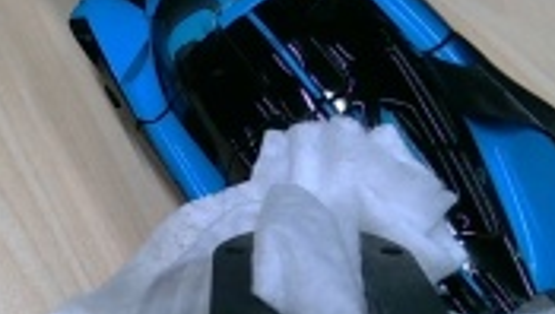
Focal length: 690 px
**Question:** What is the Euclidean distance between the point at (201, 68) and the point at (147, 176)?
A) 1.1 inches
B) 0.7 inches
**Answer:** A

**Question:** What is the Euclidean distance between the point at (137, 226) and the point at (68, 188)?
A) 6.8 inches
B) 0.8 inches
C) 1.6 inches
D) 3.3 inches
**Answer:** B

**Question:** What is the Euclidean distance between the point at (467, 23) and the point at (65, 30)?
A) 18.4 inches
B) 4.6 inches
C) 9.2 inches
D) 2.3 inches
**Answer:** B

